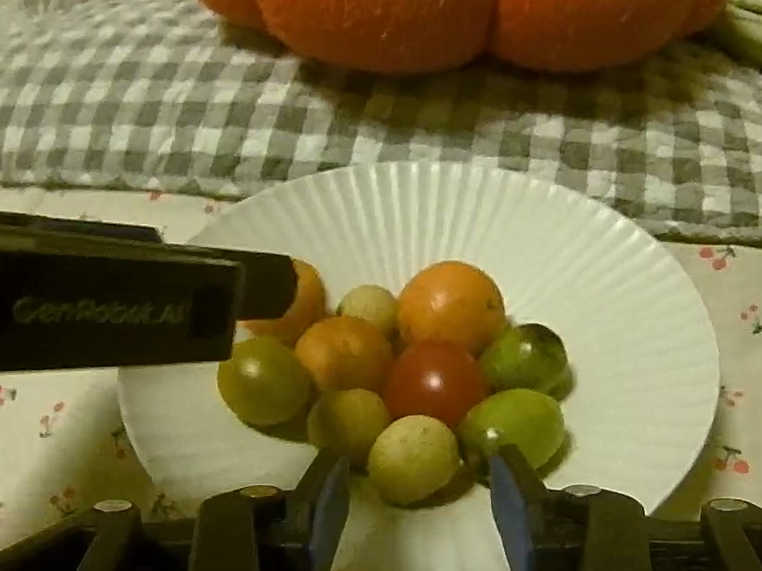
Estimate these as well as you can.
From the viewpoint of this photo, the white fluted paper plate at pixel <599, 257> is 26.8 cm away.
The width across the yellow fruit at pixel <413, 458> works out to 2.8 cm.
The distance between the camera and the yellow fruit at pixel <413, 458> comes out to 18.6 cm.
